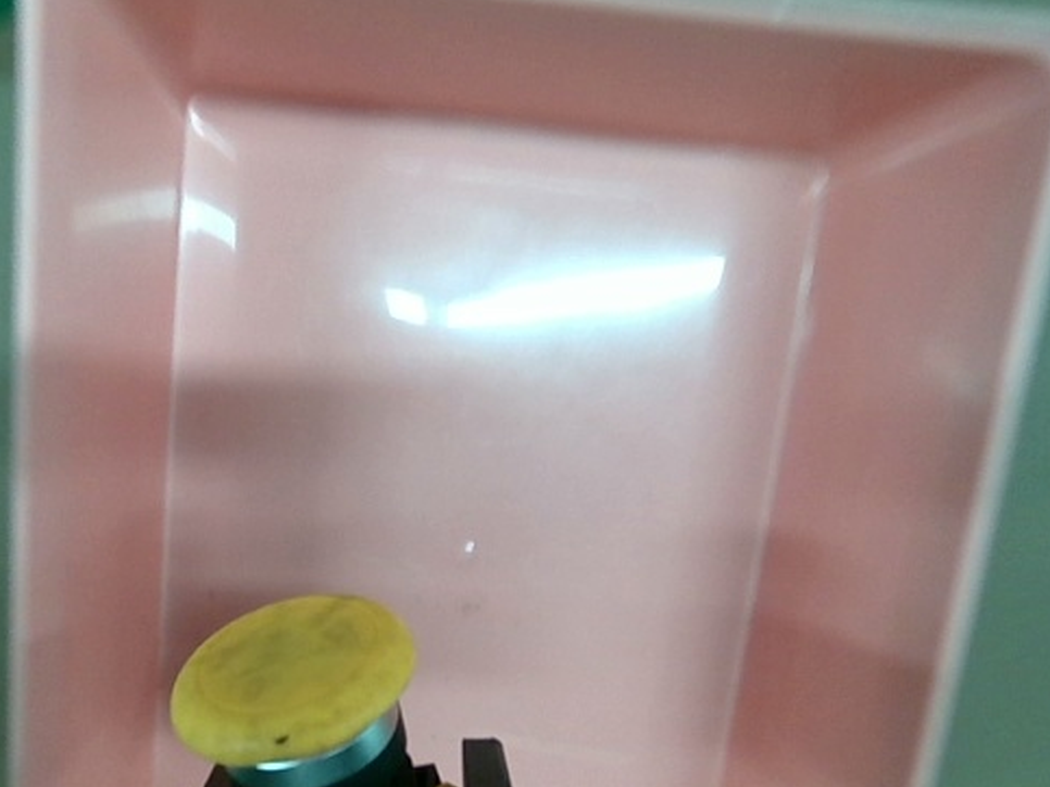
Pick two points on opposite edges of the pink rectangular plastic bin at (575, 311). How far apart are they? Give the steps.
Physical size: about 24.3 cm
Edge pixels: (20, 391), (997, 494)
Size in the image = sqrt((997 - 20)^2 + (494 - 391)^2) = 982 px
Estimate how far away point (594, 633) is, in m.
0.315
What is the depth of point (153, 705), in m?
0.318
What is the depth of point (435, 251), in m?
0.291
